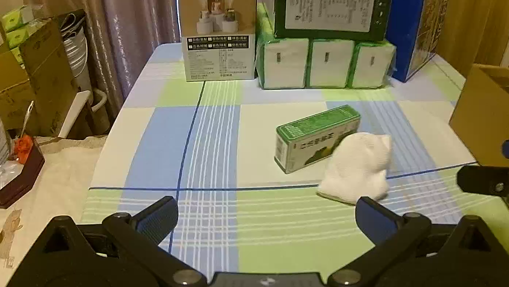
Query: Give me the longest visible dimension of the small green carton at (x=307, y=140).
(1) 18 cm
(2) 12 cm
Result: (2)
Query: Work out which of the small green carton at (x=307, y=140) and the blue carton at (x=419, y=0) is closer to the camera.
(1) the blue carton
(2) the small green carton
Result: (2)
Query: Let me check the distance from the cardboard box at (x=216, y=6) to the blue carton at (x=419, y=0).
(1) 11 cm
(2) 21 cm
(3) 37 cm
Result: (3)
